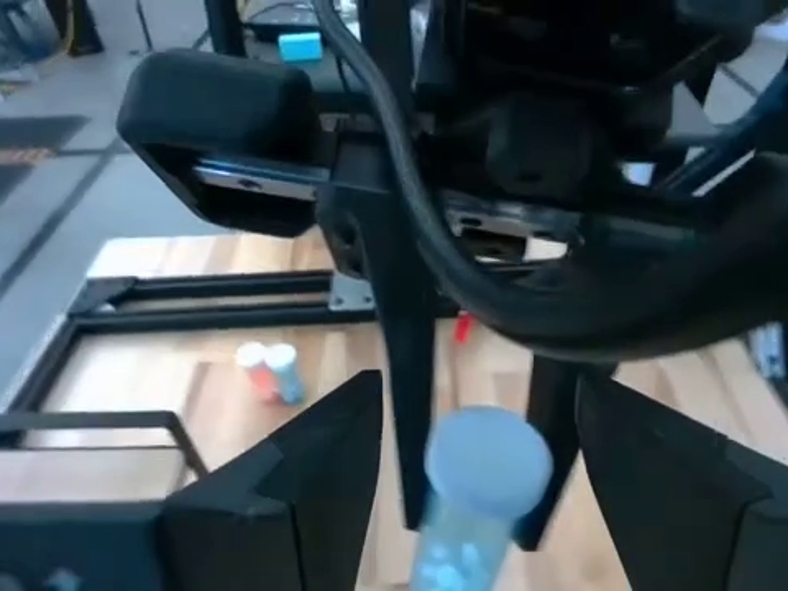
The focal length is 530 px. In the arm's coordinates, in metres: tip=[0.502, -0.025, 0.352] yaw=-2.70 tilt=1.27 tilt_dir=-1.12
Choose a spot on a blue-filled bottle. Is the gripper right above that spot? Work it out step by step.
Blue-filled bottle: pixel (488, 460)
Going straight down, the gripper lands at: (479, 432)
Gap right in the picture ≈ 0.001 m
Gap up in the picture ≈ -0.007 m
Picture right, in the arm's axes = (cos(yaw), sin(yaw)) = (cos(-2.70), sin(-2.70)) = (-0.904, -0.427)
Picture up, in the arm's axes = (-sin(yaw), cos(yaw)) = (0.427, -0.904)
Move = gap right × picture right + gap up × picture up = 0.001 × (-0.904, -0.427) + (-0.007) × (0.427, -0.904) = (-0.004, 0.006) m
New position = tip + move = (0.502, -0.025) + (-0.004, 0.006) = (0.498, -0.019) m
Length of the move = √((-0.004)² + 0.006²) = 0.007 m
Lined up (within 0.02 m)? 0.007 < 0.02, so yes
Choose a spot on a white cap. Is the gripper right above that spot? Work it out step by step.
White cap: pixel (251, 352)
Going straight down, the gripper lands at: (479, 432)
Gap right in the picture ≈ -0.180 m
Gap up in the picture ≈ 0.281 m
Picture right, in the arm's axes = (cos(yaw), sin(yaw)) = (cos(-2.70), sin(-2.70)) = (-0.904, -0.427)
Picture up, in the arm's axes = (-sin(yaw), cos(yaw)) = (0.427, -0.904)
Move = gap right × picture right + gap up × picture up = -0.180 × (-0.904, -0.427) + 0.281 × (0.427, -0.904) = (0.283, -0.177) m
New position = tip + move = (0.502, -0.025) + (0.283, -0.177) = (0.785, -0.202) m
Length of the move = √(0.283² + (-0.177)²) = 0.334 m
Lined up (within 0.02 m)? 0.334 ≥ 0.02, so no
